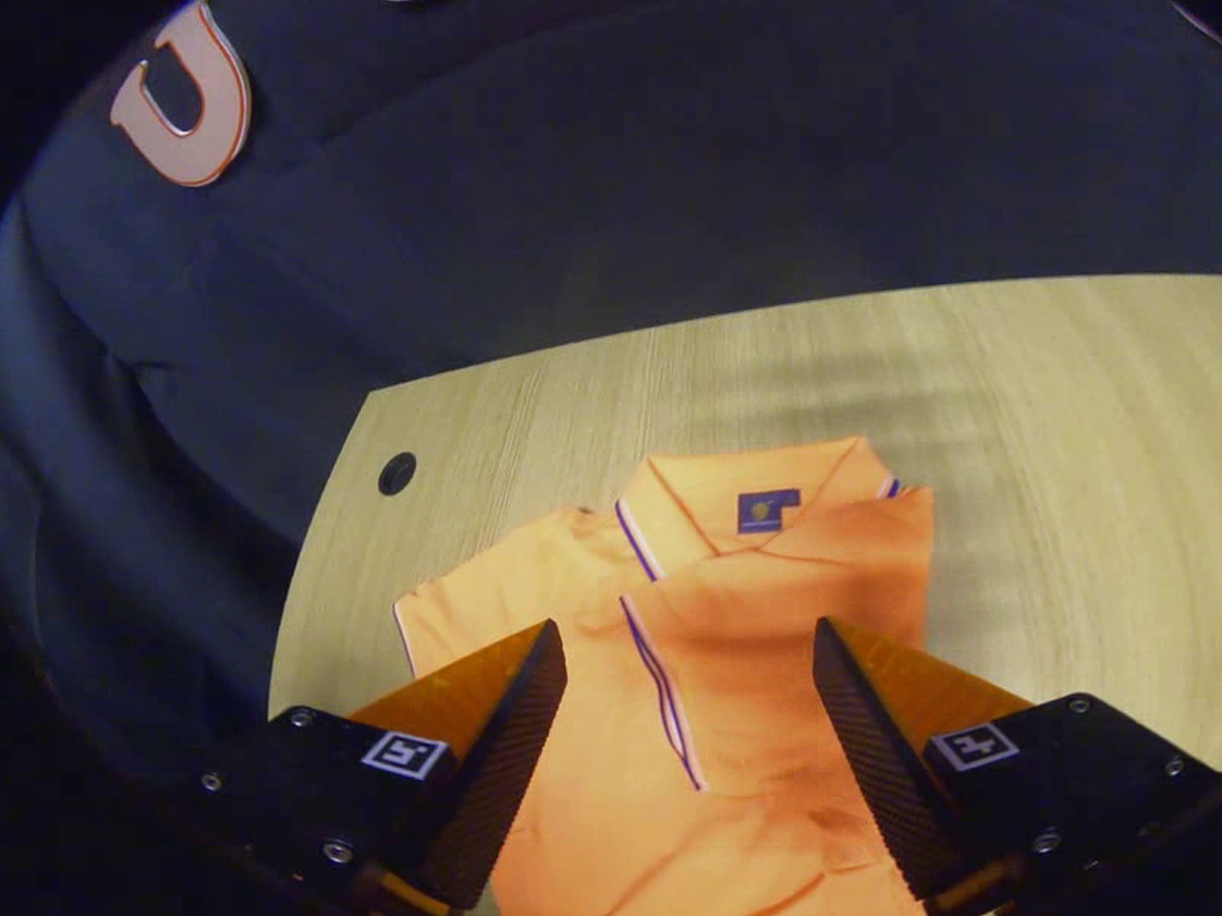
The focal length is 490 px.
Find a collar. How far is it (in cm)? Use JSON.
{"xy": [681, 496], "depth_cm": 31.8}
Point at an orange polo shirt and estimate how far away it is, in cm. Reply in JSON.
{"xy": [803, 511], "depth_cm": 28.3}
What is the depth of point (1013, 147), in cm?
21.6
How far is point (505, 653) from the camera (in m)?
0.122
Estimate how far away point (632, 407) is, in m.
0.389
